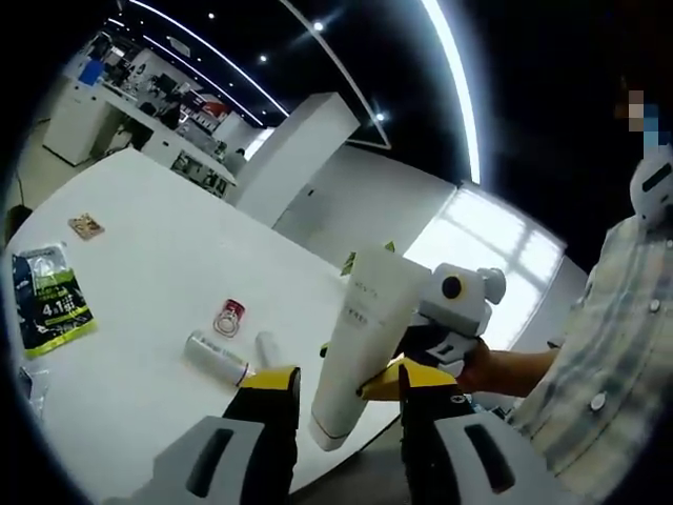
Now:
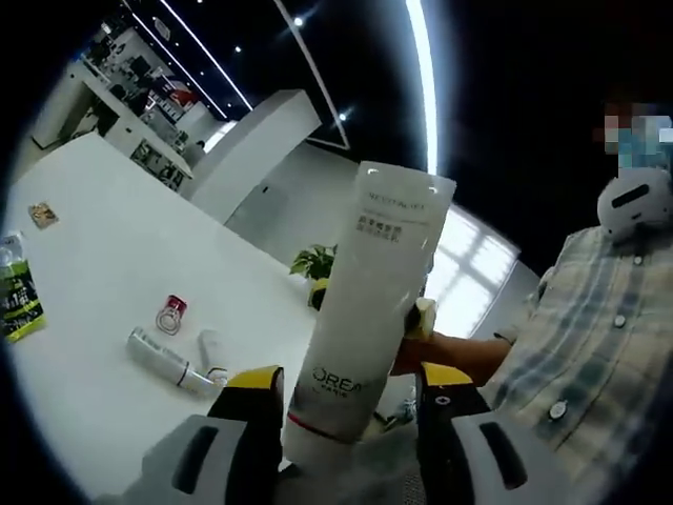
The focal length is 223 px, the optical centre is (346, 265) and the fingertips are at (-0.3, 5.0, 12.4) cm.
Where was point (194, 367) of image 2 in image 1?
[253, 368]
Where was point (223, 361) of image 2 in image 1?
[280, 361]
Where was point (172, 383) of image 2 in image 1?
[232, 384]
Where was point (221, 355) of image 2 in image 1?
[278, 355]
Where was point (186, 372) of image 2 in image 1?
[246, 373]
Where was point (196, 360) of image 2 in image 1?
[255, 361]
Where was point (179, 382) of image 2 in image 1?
[238, 383]
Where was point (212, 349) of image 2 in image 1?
[271, 350]
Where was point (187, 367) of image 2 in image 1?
[247, 368]
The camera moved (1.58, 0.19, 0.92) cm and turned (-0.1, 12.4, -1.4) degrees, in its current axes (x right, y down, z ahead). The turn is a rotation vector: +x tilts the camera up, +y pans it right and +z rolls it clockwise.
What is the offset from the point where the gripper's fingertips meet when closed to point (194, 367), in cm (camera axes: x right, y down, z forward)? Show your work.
Match in image 1: (253, 368)
Lens distortion: too large to triangulate
Depth by eye: about 23.3 cm
Right of the camera: about -21.4 cm
Down from the camera: about 14.3 cm
Offset = (right, down, depth) - fingertips = (-21.4, 14.3, 23.3) - (-0.3, 5.0, 12.4) = (-21.1, 9.3, 10.9) cm
Would closing now pinch that exact spot? no
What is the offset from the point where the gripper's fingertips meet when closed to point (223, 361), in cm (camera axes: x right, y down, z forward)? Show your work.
Match in image 1: (280, 361)
Lens distortion: too large to triangulate
Depth by eye: about 26.7 cm
Right of the camera: about -18.0 cm
Down from the camera: about 13.9 cm
Offset = (right, down, depth) - fingertips = (-18.0, 13.9, 26.7) - (-0.3, 5.0, 12.4) = (-17.7, 8.9, 14.3) cm
Would closing now pinch that exact spot? no
